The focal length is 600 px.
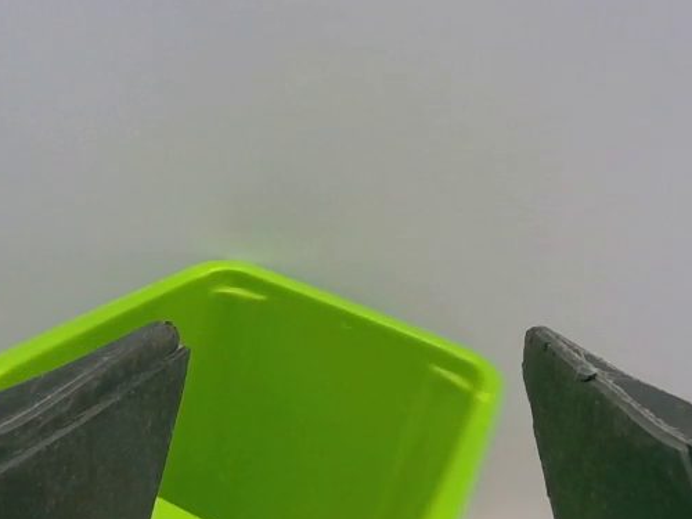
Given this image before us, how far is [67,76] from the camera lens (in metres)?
0.513

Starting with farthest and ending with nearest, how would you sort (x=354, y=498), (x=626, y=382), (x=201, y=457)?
(x=201, y=457) → (x=354, y=498) → (x=626, y=382)

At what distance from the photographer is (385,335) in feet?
1.757

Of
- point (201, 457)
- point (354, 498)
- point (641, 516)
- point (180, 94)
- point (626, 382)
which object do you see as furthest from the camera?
point (201, 457)

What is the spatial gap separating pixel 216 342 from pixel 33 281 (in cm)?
18.5

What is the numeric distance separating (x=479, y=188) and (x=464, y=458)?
0.280 m

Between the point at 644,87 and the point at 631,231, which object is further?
the point at 631,231

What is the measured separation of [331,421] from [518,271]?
0.243 m

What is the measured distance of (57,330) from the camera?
0.425m

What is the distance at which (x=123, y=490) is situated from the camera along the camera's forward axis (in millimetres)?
115

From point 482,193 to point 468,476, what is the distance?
0.294m

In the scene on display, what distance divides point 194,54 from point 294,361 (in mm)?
289

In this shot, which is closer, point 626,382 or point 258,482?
point 626,382

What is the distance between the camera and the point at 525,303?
0.632 m

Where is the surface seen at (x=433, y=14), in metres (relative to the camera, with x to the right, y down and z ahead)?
(0.075, -0.209, 0.509)

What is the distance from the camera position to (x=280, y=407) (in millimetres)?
590

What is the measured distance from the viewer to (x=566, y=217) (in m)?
0.593

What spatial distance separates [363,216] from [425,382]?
0.553ft

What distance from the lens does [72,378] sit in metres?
0.104

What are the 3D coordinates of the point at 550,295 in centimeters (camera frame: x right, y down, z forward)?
(21.8, 3.8, 62.8)

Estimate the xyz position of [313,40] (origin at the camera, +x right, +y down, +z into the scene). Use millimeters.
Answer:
(-27, -186, 514)

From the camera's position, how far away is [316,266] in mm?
601
